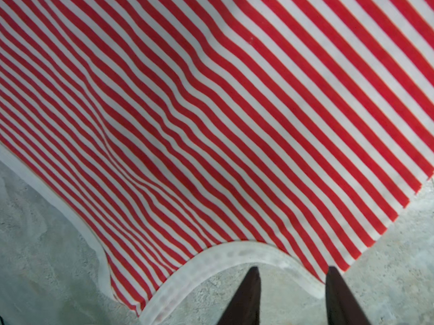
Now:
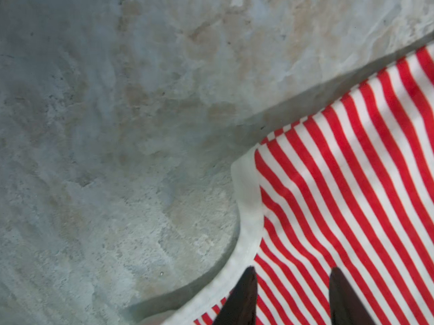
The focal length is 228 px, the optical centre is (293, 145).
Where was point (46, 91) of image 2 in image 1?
out of view
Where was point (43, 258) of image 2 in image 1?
out of view
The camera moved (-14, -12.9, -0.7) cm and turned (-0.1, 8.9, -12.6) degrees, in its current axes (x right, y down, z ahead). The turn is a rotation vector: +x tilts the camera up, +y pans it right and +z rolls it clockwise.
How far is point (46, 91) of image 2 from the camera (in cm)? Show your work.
Match in image 1: out of view, so can't triangulate
Estimated depth ≈ 13.3 cm
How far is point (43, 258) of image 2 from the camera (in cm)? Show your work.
Match in image 1: out of view, so can't triangulate
Estimated depth ≈ 16.5 cm
